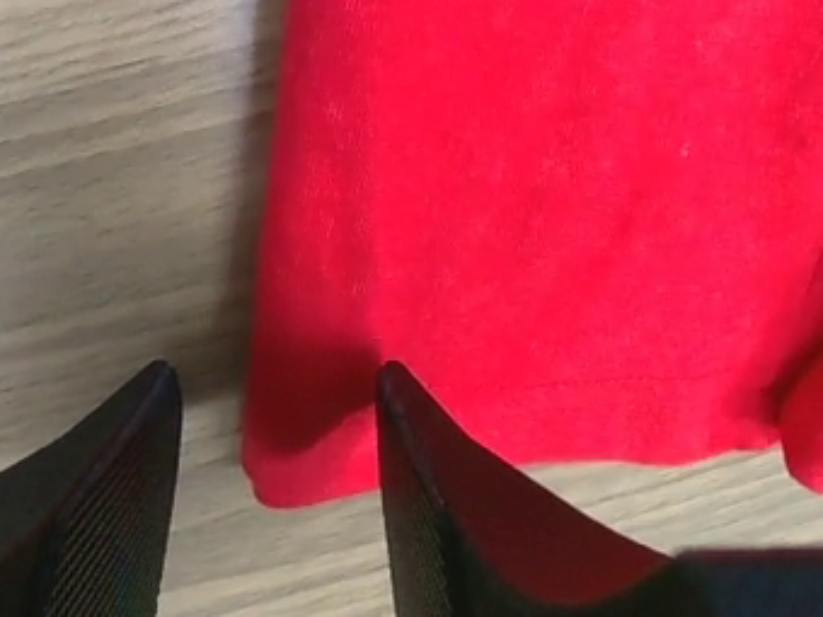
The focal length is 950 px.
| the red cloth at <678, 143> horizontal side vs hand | right |
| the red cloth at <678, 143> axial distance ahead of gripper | 2.8 cm |
